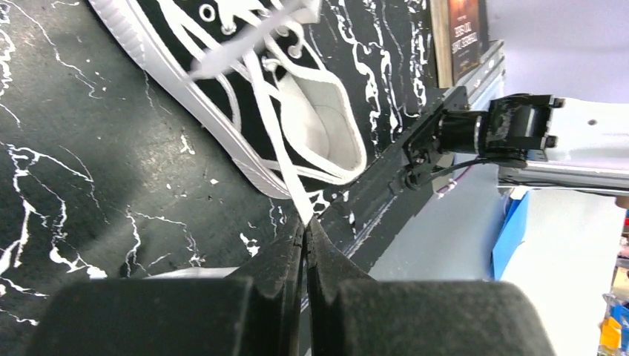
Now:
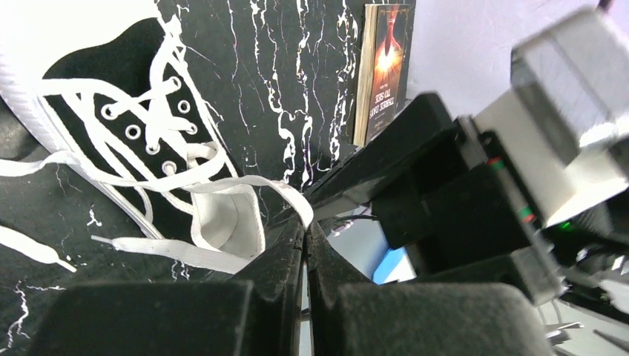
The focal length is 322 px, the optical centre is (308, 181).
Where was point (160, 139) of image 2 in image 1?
[235, 16]
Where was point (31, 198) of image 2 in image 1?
[127, 116]
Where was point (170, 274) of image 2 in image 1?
[269, 220]
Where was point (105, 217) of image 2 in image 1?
[197, 146]
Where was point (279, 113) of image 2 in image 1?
[352, 45]
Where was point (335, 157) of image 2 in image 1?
[422, 102]
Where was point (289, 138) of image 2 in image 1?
[368, 74]
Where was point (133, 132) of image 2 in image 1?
[207, 13]
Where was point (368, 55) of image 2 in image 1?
out of view
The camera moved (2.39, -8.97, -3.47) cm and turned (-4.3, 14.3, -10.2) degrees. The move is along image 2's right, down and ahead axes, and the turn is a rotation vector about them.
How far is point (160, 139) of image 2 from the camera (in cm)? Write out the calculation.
Same point in image 1: (235, 16)
Lens distortion: small
With the camera's turn undone = (235, 16) rotated by (4.3, -14.3, 10.2) degrees = (176, -51)
Shift in y = -51 - 139 = -190 px
Pixels from centre = -51 - 181 = -232 px
Depth = (focal length * move down - pixels from centre * move ahead) / shift = (322 * (-8.97) - (-232) * (-3.47)) / (-190) = (-2888.34 - 805.04) / (-190) = -3693.38 / (-190) = 19.4 cm
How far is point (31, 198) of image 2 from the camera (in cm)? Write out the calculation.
Same point in image 1: (127, 116)
Lens distortion: small
With the camera's turn undone = (127, 116) rotated by (4.3, -14.3, 10.2) degrees = (16, 28)
Shift in y = 28 - 198 = -170 px
Pixels from centre = 28 - 181 = -153 px
Depth = (focal length * move down - pixels from centre * move ahead) / shift = (322 * (-8.97) - (-153) * (-3.47)) / (-170) = (-2888.34 - 530.91) / (-170) = -3419.25 / (-170) = 20.1 cm
